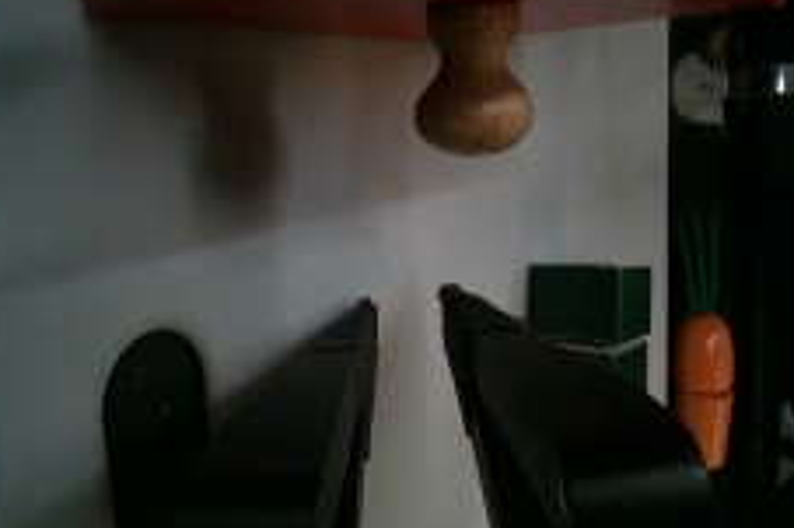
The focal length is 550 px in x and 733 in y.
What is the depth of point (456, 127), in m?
0.10
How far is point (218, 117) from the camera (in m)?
0.11
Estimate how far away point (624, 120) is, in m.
0.27
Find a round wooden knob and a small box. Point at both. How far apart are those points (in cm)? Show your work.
Round wooden knob: pixel (473, 103), depth ≈ 9.6 cm
Small box: pixel (582, 302), depth ≈ 18.9 cm
Gap across the image ≈ 6.1 cm
Depth gap = 18.9 − 9.6 = 9.3 cm
Straight-line distance = √(gap across the image² + depth gap²) = √(6.1² + 9.3²) = 11.1 cm
